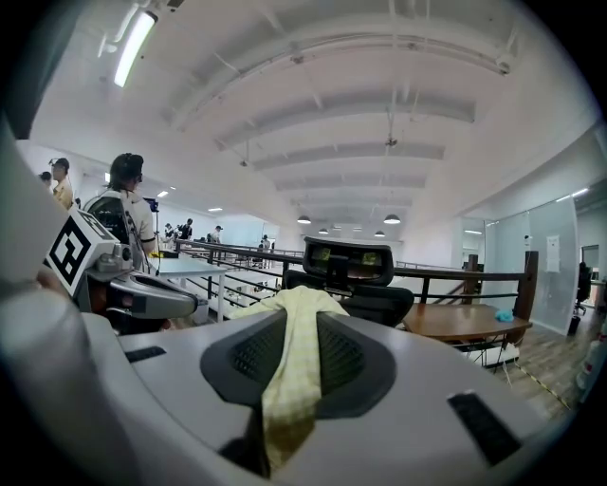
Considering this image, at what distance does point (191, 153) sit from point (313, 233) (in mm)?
5321

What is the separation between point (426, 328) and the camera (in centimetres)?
57.0

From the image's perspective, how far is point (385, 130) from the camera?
2288 millimetres

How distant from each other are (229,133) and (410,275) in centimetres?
433.4

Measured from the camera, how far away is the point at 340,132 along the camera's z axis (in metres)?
2.66

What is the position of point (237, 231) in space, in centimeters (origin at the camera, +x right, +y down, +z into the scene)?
(-269.9, -37.8, 552.5)

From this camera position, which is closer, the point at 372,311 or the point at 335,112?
the point at 372,311

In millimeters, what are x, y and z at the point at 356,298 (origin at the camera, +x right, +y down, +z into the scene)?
(180, 200, 457)

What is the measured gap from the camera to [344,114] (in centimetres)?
211.8

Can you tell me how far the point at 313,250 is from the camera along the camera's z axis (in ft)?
1.83

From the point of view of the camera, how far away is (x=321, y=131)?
8.908 ft

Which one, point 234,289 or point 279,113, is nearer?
point 234,289

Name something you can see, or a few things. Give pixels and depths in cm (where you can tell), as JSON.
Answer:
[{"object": "chair", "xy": [356, 275], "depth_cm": 46.8}, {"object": "cloth", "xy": [293, 351]}]

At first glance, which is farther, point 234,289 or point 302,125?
point 302,125

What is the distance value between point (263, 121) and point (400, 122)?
9.123ft

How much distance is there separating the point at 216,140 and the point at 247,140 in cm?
83.0

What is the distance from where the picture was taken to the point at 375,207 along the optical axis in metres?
5.31

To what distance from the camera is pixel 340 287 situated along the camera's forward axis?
0.45 meters
